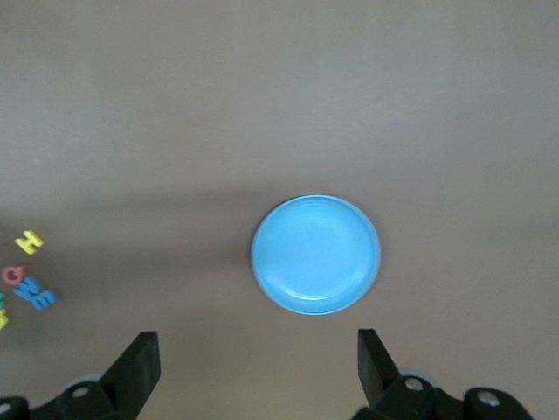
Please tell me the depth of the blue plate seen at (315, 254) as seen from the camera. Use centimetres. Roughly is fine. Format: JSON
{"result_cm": 55}

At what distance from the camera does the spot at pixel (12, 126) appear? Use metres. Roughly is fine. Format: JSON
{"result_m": 0.52}

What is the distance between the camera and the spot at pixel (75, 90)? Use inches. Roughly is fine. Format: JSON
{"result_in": 20}

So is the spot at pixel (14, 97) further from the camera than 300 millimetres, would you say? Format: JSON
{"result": true}

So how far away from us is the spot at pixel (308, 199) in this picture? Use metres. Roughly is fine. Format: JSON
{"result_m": 0.52}

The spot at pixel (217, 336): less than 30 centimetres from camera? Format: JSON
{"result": false}

